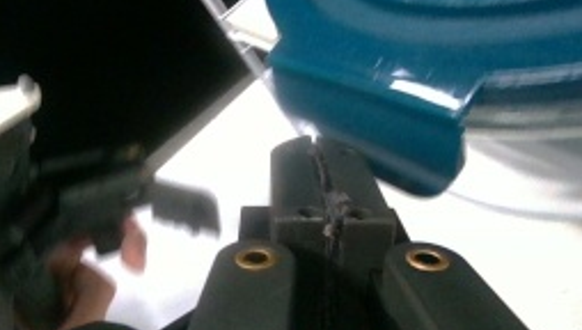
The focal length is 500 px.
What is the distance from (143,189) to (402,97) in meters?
0.195

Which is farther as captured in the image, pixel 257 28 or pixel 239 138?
pixel 239 138

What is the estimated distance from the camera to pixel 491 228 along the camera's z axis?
0.339 m

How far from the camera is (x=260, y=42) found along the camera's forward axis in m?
0.262

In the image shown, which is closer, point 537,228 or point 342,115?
point 342,115

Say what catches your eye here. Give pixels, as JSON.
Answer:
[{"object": "teal lid", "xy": [514, 1]}]

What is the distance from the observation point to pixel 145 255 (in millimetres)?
265

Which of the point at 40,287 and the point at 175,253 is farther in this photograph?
the point at 175,253

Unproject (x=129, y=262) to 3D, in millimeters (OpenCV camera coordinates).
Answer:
(-86, 52, 261)

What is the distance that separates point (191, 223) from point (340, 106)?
174 mm

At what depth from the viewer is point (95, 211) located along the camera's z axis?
0.243m

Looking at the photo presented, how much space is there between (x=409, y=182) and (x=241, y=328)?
0.157 feet

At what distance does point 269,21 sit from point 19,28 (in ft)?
2.835

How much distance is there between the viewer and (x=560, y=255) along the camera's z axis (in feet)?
1.015

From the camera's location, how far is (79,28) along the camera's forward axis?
3.238ft

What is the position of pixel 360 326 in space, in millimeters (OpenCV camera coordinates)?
(11, 27, 84)

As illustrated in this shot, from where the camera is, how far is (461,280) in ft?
0.226

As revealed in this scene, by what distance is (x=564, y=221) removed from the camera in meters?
0.316
